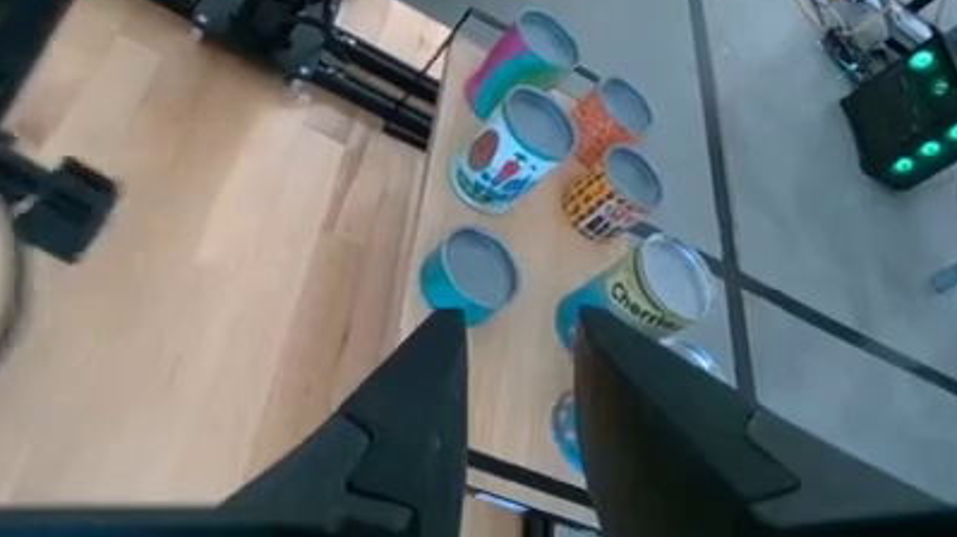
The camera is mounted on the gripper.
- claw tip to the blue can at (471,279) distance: 41.8 cm
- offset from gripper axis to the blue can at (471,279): right: 1.3 cm, down: 16.9 cm
